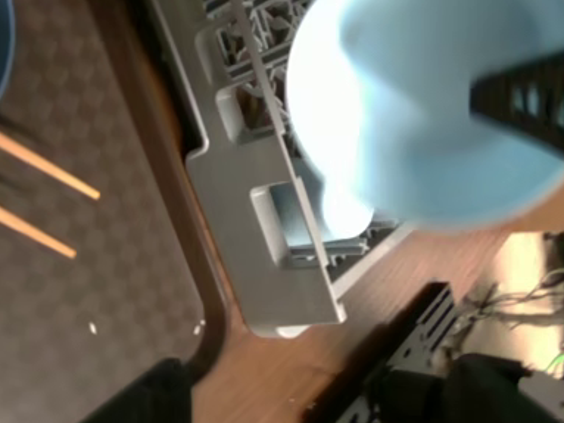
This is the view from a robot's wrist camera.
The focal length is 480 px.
Prompt: Relative to the surface at (473, 164), how far back does the surface at (69, 5) sit? Use centimetres.
Response: 10.9 centimeters

Prompt: Distance of the surface at (249, 419) from the lens? Use centimetres.
Response: 40.1 centimeters

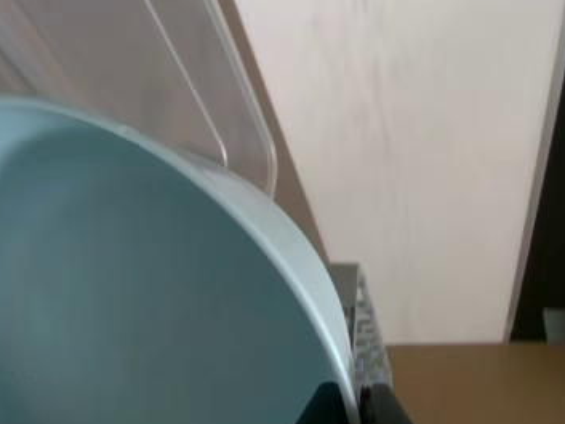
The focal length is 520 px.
Prompt: Relative to the surface at (405, 26), how far back does the surface at (471, 319) sit? Use centimetres.
Response: 53.1 centimeters

Prompt: Distance of the surface at (10, 397) from the lens? Use centimetres.
Response: 14.8 centimeters

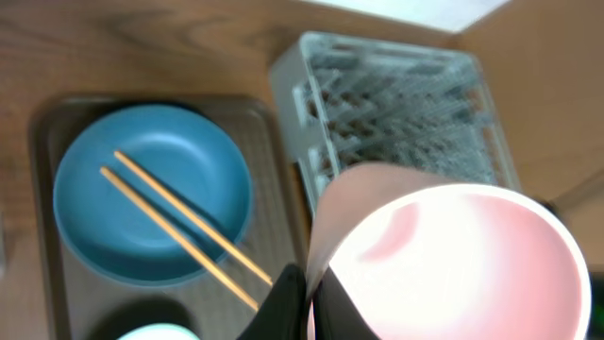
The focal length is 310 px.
Prompt: Distance of the surface at (90, 58) from the lens? Use centimetres.
Response: 37.7 centimeters

